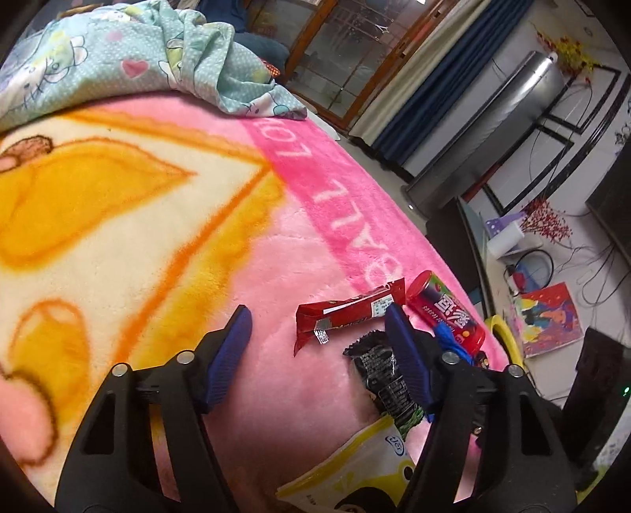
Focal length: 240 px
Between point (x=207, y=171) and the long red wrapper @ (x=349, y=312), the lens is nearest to the long red wrapper @ (x=349, y=312).
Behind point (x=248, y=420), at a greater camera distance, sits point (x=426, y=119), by 150.4 cm.
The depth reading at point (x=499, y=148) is 129.7 cm.
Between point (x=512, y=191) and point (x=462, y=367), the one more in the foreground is point (x=462, y=367).
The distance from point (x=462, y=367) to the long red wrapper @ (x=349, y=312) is 6.6 cm.
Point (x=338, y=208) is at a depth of 21.8 cm.
